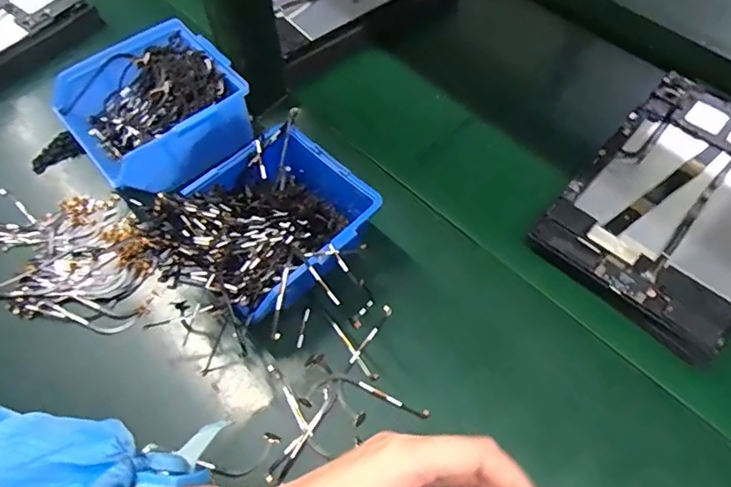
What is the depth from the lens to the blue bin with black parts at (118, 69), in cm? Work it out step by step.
Edges: (84, 152), (229, 60)
Actual size parallel to the image plane ≈ 14.9 cm
Size in the image = sqrt((229 - 84)^2 + (152 - 60)^2) = 172 px
Focal length ≈ 540 px
Distance = focal length * actual size / size in the image = 540 * 14.9 / 172 = 46.8 cm
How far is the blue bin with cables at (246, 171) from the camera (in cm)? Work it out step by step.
Edges: (235, 308), (379, 209)
Actual size parallel to the image plane ≈ 13.1 cm
Size in the image = sqrt((379 - 235)^2 + (308 - 209)^2) = 175 px
Distance = focal length * actual size / size in the image = 540 * 13.1 / 175 = 40.4 cm
